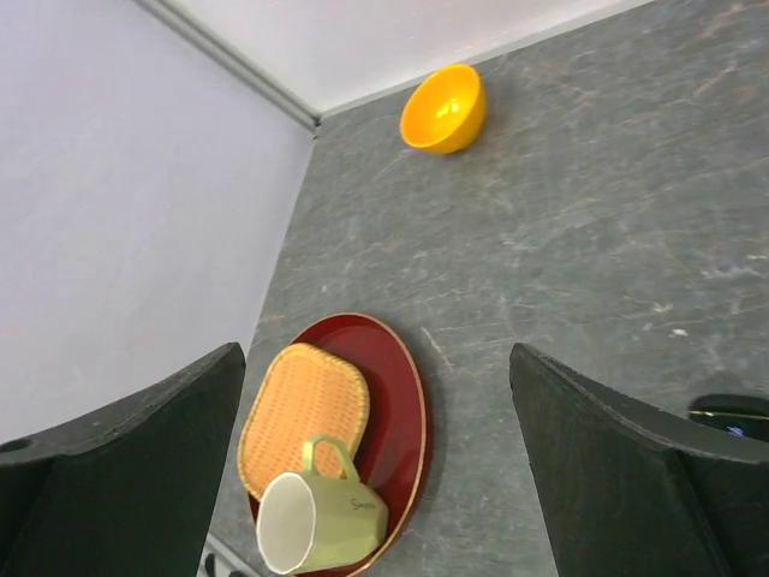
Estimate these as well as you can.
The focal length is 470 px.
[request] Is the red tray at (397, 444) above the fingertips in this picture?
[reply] No.
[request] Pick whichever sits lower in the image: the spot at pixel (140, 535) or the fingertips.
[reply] The spot at pixel (140, 535) is lower in the image.
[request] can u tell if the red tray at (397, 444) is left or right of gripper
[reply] I'm going with right.
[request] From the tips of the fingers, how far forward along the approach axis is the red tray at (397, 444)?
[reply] About 11.9 centimetres, forward only.
